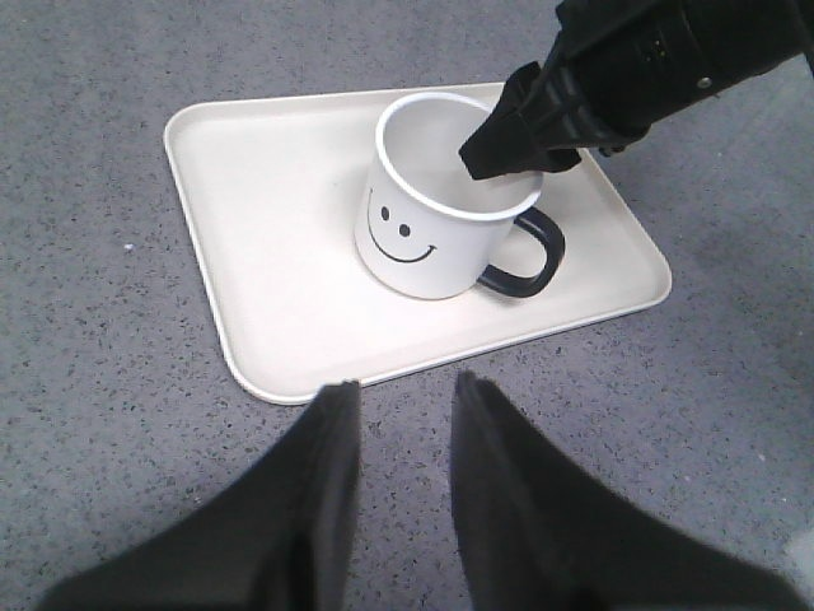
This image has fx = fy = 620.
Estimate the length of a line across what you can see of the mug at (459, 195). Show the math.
Physical size ≈ 11.3 cm
Opposite edges: (459, 96), (459, 293)
Size in pixels = 293 - 96 = 197 px
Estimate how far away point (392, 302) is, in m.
0.372
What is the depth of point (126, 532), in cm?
27.3
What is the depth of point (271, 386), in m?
0.323
